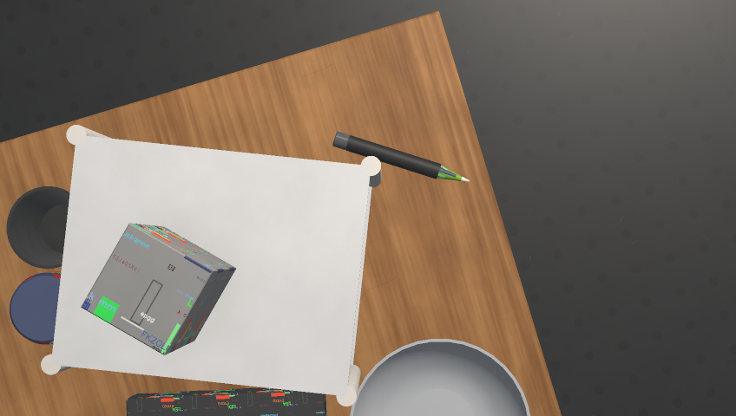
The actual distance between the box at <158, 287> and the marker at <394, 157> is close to 0.5m.
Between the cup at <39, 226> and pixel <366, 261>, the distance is 0.3m.
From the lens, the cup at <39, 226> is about 1.8m away.
